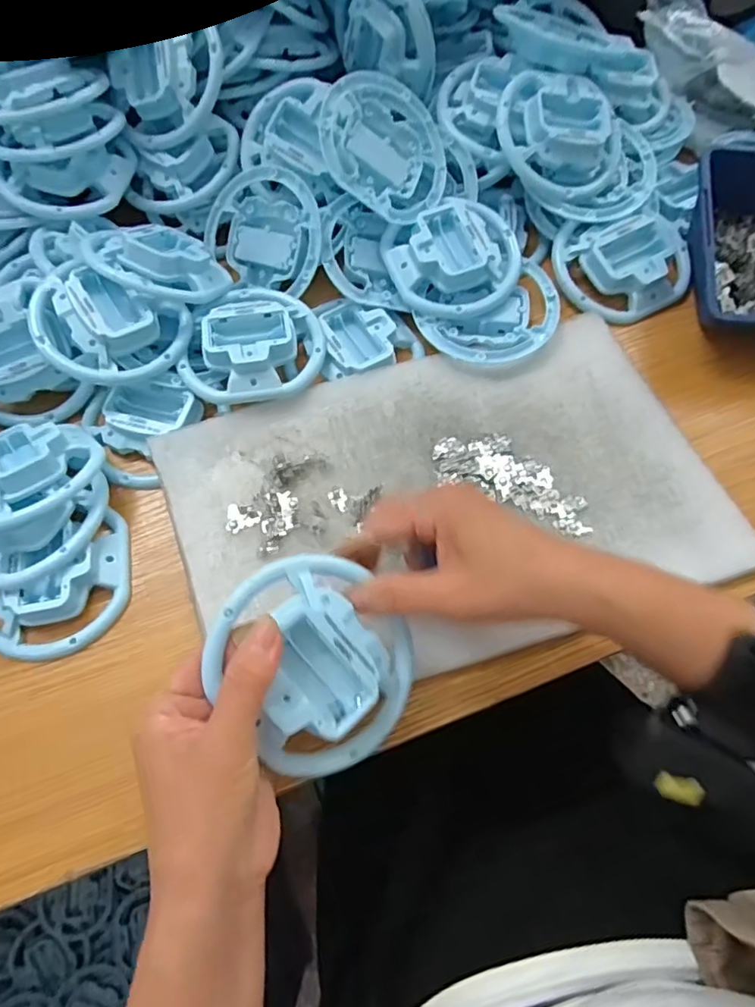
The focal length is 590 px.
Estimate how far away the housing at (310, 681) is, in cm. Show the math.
Endpoints: (303, 554), (303, 780)
True span: about 11.1 cm
Span in pixels = 780 - 554 = 226 px
Distance = focal length * true span / span in pixels = 590 * 11.1 / 226 = 29.0 cm
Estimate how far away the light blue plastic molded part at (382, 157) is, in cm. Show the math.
Endpoints: (387, 75), (387, 221)
True span: about 10.7 cm
Span in pixels = 221 - 75 = 146 px
Distance = focal length * true span / span in pixels = 590 * 10.7 / 146 = 43.2 cm
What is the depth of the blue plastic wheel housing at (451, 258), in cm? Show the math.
Endpoints: (381, 256), (521, 256)
True span: about 10.4 cm
Span in pixels = 521 - 381 = 140 px
Distance = focal length * true span / span in pixels = 590 * 10.4 / 140 = 43.8 cm
